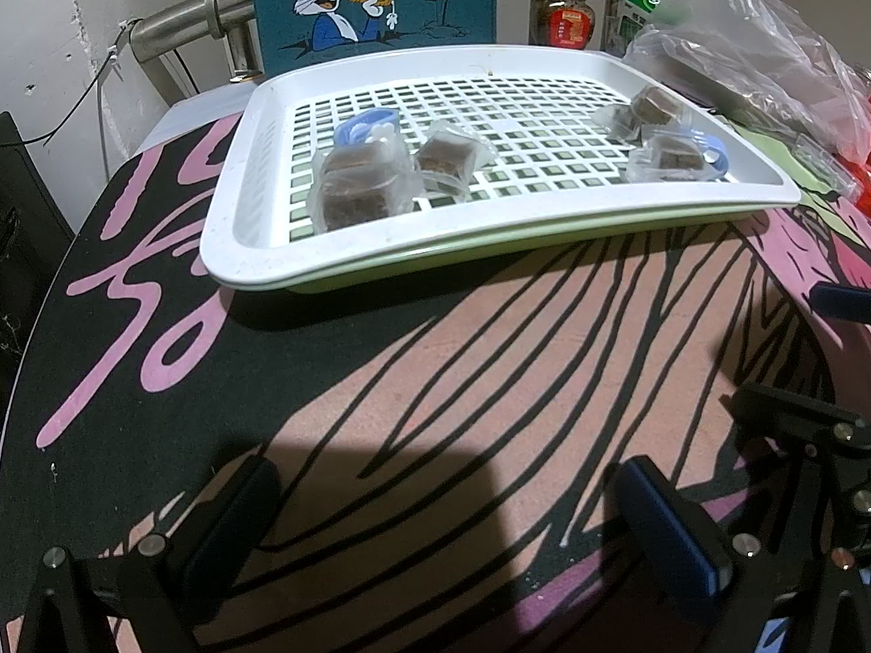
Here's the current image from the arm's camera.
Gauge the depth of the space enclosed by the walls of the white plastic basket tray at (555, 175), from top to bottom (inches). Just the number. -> 1
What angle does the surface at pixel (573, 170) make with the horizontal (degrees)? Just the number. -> 1
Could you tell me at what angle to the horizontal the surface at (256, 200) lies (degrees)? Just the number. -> 75
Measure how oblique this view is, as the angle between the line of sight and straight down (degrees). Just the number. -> 38
